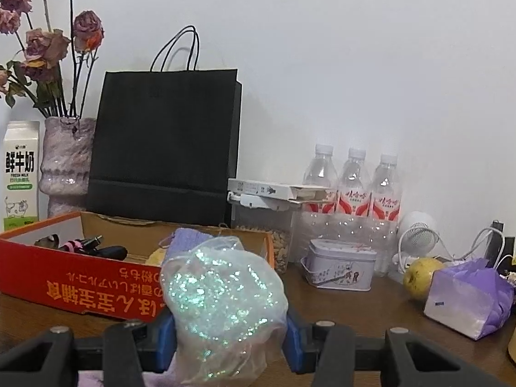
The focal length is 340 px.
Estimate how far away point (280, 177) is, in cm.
63.0
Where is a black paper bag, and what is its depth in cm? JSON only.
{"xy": [166, 136], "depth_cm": 53.8}
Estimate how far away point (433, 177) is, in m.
0.577
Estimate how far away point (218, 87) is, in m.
0.502
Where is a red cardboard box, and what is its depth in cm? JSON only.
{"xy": [77, 282], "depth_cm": 32.6}
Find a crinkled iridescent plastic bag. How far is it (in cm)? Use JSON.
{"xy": [224, 297], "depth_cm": 11.9}
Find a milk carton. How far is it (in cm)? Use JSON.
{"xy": [21, 136], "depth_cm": 53.9}
